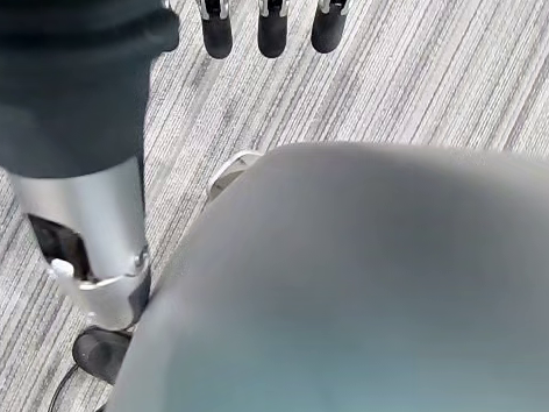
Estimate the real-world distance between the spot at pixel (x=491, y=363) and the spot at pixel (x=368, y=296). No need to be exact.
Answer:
~0.03 metres.
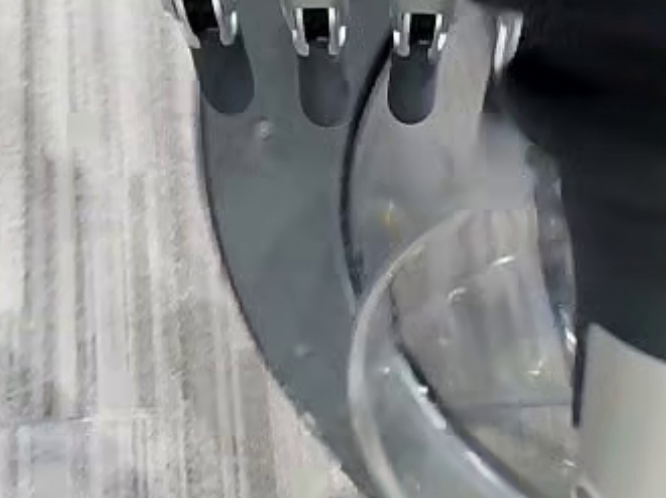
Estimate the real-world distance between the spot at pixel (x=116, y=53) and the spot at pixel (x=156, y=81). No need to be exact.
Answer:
~0.04 metres.
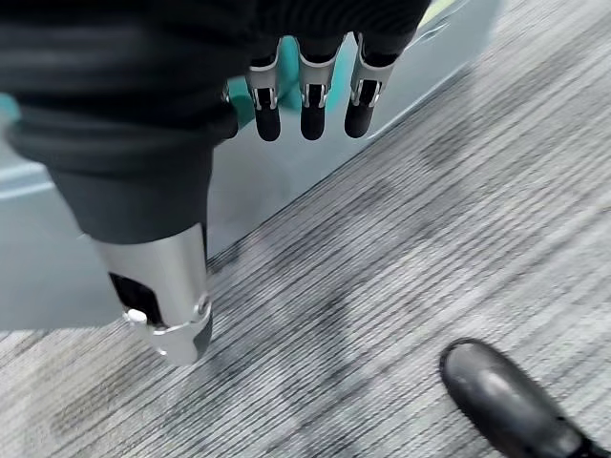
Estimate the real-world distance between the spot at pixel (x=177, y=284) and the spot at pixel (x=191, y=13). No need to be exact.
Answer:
~0.05 metres.
